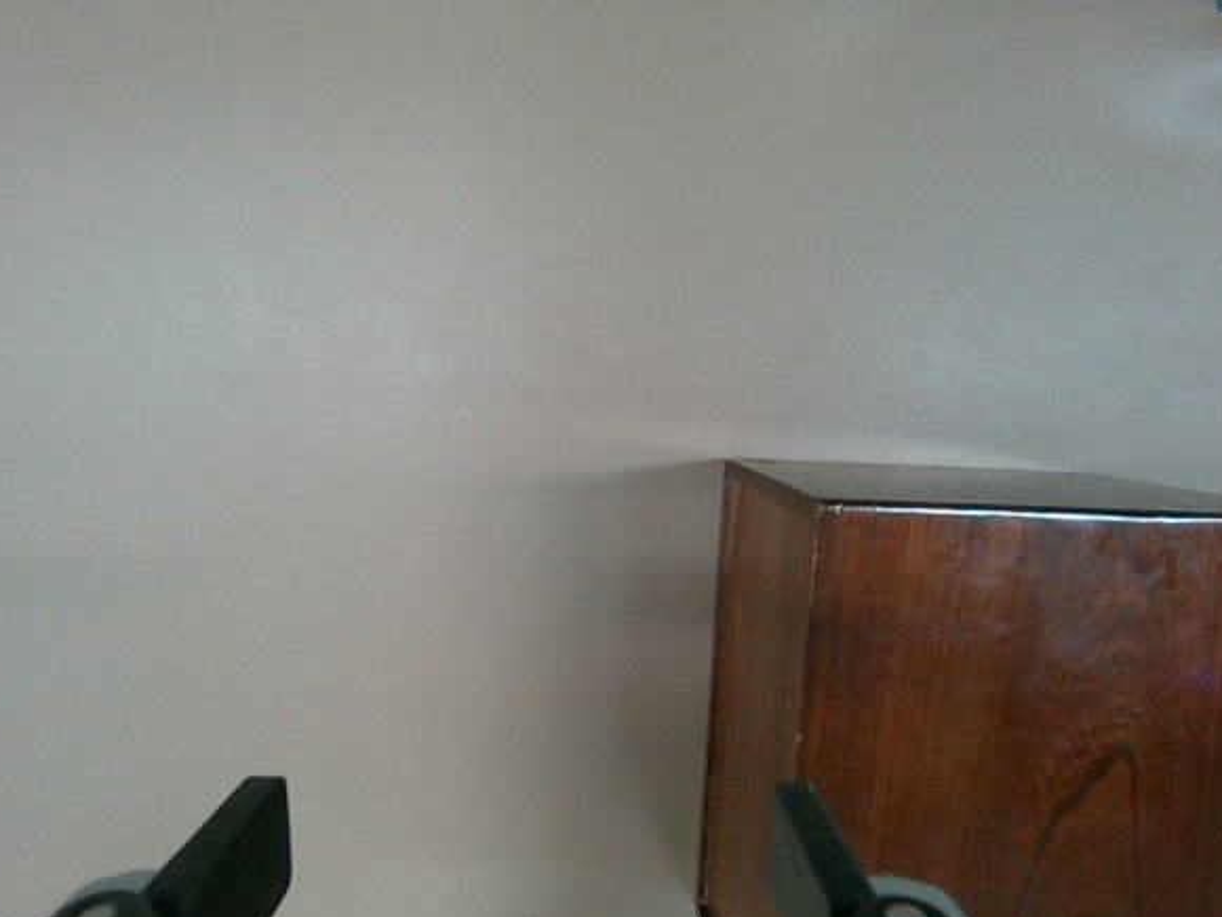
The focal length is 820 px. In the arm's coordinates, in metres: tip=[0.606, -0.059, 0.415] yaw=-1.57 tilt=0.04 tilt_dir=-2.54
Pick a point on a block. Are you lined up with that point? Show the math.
Block: at (997, 658)
Where the gripper would land: (554, 532)
Gap right in the picture ≈ 0.212 m
Gap up in the picture ≈ -0.036 m
Picture right, in the arm's axes = (cos(yaw), sin(yaw)) = (cos(-1.57), sin(-1.57)) = (0.001, -1.000)
Picture up, in the arm's axes = (-sin(yaw), cos(yaw)) = (1.000, 0.001)
Move = gap right × picture right + gap up × picture up = 0.212 × (0.001, -1.000) + (-0.036) × (1.000, 0.001) = (-0.036, -0.212) m
New position = tip + move = (0.606, -0.059) + (-0.036, -0.212) = (0.570, -0.271) m
Length of the move = √((-0.036)² + (-0.212)²) = 0.215 m
Lined up (within 0.02 m)? 0.215 ≥ 0.02, so no
